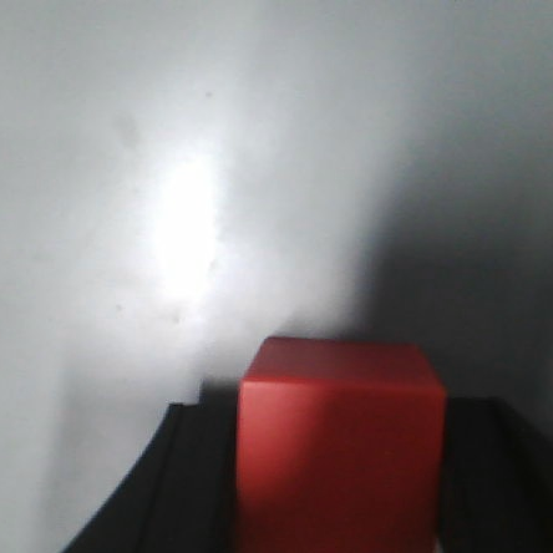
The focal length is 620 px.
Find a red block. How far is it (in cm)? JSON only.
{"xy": [341, 417], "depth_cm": 10.5}
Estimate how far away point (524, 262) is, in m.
0.139
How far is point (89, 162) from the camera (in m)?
0.140
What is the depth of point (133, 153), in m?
0.140
